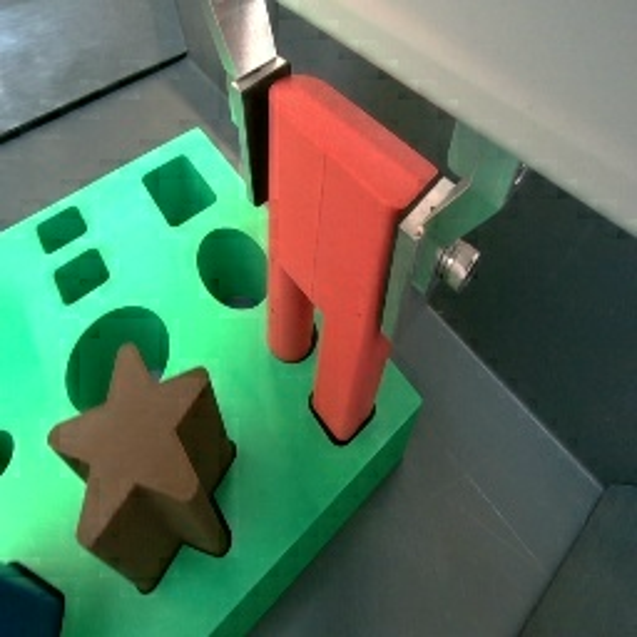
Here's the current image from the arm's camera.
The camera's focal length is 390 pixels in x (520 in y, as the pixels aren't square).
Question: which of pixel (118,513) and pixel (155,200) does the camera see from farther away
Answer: pixel (155,200)

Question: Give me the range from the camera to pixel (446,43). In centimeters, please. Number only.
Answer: 7.1

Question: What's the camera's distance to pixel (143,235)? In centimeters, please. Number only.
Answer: 24.5

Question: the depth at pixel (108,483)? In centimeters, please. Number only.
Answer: 12.1

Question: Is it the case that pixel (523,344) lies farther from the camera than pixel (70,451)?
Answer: yep

